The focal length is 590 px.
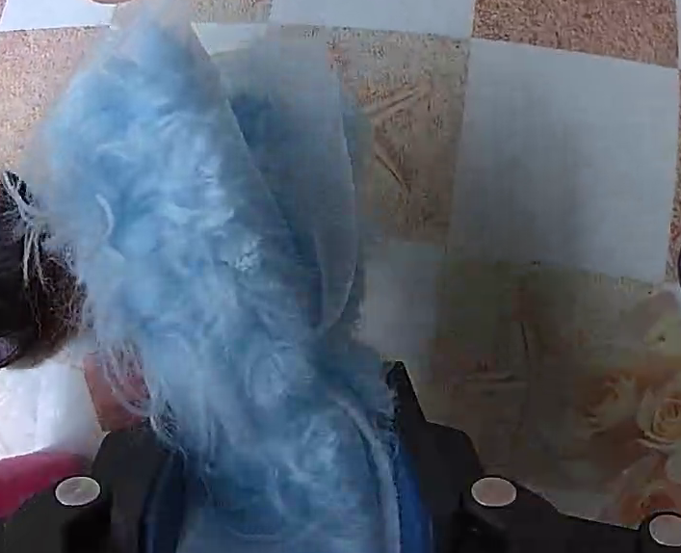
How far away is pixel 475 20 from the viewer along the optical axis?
18.2 centimetres

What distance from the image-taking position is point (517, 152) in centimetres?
17.8

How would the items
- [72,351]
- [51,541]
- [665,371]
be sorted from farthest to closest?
1. [72,351]
2. [665,371]
3. [51,541]

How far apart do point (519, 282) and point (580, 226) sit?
0.026 m

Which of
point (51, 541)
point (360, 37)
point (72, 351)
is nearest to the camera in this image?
point (51, 541)

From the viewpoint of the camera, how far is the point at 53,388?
0.700ft

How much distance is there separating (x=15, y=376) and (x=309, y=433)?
0.181m

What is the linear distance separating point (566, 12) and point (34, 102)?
0.213 meters

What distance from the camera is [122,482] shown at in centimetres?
8.1

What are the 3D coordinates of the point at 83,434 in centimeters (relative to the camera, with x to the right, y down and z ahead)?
(-9.8, 6.3, 20.9)

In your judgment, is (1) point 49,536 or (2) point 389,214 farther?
(2) point 389,214

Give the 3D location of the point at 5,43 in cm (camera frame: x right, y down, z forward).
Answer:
(-15.4, -10.6, 22.7)

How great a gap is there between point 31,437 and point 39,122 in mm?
132

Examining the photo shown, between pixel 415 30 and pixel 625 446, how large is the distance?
0.498ft

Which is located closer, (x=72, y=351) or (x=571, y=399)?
(x=571, y=399)

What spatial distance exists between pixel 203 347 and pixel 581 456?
0.132 metres

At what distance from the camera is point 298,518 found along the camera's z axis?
92 mm

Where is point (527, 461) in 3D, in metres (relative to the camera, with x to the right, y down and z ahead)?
(0.059, 0.059, 0.175)

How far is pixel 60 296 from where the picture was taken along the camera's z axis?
20.9cm

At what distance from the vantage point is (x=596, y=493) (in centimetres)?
16.9

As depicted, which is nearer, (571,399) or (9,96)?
(571,399)

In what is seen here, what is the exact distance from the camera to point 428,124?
18.5cm

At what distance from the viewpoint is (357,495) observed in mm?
90
